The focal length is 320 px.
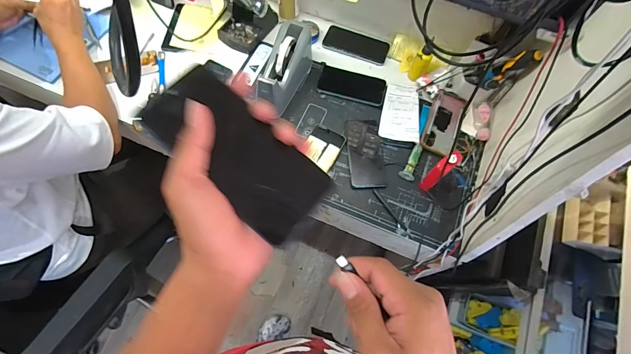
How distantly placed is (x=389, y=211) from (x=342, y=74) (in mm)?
346

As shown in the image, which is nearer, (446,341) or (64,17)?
(446,341)

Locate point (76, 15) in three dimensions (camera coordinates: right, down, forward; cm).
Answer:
(-51.6, -34.9, 69.8)

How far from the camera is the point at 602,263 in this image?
2.572 ft

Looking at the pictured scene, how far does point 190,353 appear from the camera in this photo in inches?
10.11

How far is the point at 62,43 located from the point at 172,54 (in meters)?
0.210

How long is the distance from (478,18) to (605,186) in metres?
0.526

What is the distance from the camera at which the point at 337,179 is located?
676 millimetres

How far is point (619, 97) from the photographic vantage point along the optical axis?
0.355 metres

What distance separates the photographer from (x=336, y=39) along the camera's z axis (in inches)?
31.84

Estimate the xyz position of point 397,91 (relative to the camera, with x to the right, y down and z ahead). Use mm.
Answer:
(190, -196, 745)

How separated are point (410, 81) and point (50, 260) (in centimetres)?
91.5

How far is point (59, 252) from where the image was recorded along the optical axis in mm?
737

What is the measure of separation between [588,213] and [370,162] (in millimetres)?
563

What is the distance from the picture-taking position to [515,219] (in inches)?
18.85

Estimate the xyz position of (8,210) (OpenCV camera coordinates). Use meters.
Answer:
(-0.551, 0.060, 0.581)

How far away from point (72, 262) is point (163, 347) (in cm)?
69.8

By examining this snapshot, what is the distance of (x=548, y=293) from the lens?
40.53 inches

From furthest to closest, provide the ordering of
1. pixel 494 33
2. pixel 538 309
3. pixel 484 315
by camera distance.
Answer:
1. pixel 484 315
2. pixel 538 309
3. pixel 494 33

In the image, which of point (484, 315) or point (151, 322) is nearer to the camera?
point (151, 322)

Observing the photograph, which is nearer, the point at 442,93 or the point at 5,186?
the point at 5,186

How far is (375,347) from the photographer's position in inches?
9.39

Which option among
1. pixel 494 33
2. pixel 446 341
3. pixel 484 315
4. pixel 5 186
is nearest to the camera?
pixel 446 341
